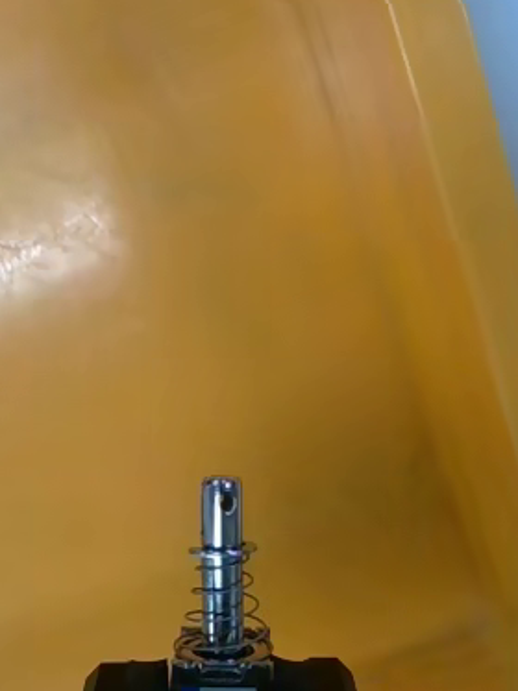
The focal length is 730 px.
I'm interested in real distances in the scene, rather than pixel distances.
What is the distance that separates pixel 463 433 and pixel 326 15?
4.71 inches

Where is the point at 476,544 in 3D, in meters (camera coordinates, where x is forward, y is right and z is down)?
(0.231, 0.068, 0.062)

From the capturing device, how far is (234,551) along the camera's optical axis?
0.335ft

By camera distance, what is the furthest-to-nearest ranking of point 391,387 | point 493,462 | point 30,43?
point 391,387
point 30,43
point 493,462

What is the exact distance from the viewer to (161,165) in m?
0.211

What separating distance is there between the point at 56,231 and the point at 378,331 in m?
0.101

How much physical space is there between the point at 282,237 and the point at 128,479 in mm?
89

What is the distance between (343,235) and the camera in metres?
0.218

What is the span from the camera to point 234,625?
10.0 centimetres

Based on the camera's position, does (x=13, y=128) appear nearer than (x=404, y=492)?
Yes

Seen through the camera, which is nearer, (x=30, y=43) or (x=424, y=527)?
(x=30, y=43)

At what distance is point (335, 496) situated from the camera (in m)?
0.232

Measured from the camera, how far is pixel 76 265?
0.215 m

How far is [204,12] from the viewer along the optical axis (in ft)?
0.673

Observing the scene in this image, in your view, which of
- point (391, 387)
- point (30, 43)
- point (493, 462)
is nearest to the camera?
point (493, 462)

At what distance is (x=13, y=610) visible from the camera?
23.3 cm

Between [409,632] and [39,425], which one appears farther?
[409,632]

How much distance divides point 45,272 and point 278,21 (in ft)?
0.326

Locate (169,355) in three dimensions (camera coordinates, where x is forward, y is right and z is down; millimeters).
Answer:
(221, -27, 3)

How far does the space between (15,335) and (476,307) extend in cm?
13.4

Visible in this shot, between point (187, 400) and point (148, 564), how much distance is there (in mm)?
56

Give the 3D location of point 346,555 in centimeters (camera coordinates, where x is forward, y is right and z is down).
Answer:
(23.6, 2.8, 6.8)

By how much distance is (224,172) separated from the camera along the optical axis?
0.698ft
